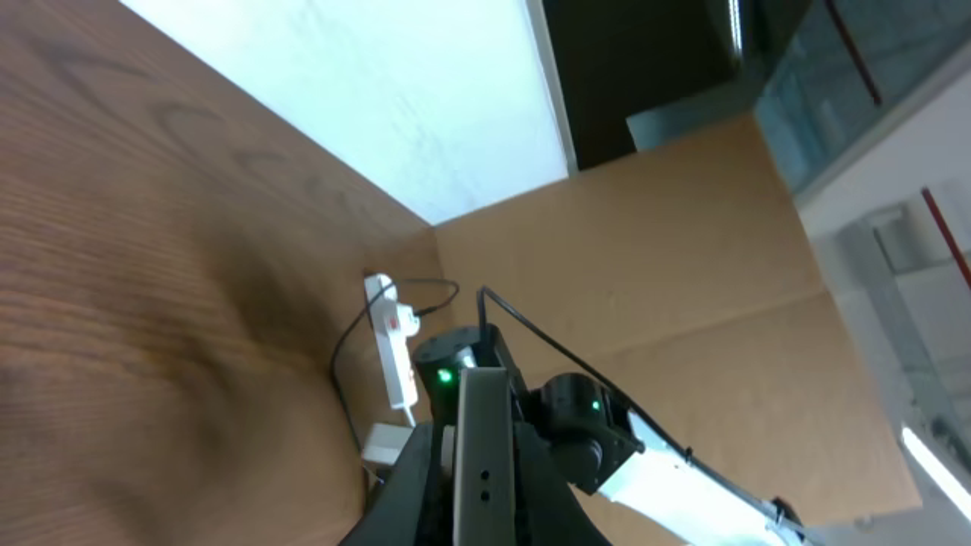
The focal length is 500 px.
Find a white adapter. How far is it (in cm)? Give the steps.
Pixel: (396, 323)
Edge pixels: (386, 275), (413, 404)
Apparent size = sqrt((413 - 386)^2 + (404 - 275)^2) = 132 px
Physical size ≈ 21.0 cm
Depth = focal length * physical size / apparent size = 500 * 21.0 / 132 = 79.5 cm
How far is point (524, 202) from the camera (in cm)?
116.9
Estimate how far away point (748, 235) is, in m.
1.029
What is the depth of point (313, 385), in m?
0.574
